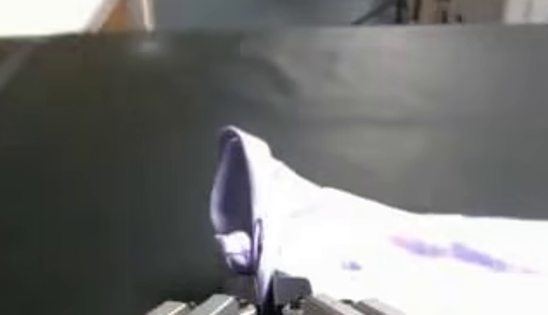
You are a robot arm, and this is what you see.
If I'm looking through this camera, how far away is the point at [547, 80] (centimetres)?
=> 49.8 centimetres.
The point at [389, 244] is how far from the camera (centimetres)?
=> 30.2 centimetres.
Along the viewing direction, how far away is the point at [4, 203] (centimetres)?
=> 36.2 centimetres.
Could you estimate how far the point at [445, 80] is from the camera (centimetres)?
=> 49.8 centimetres.
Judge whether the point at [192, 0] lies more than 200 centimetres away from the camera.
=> Yes.
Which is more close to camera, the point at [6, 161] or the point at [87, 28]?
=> The point at [6, 161].
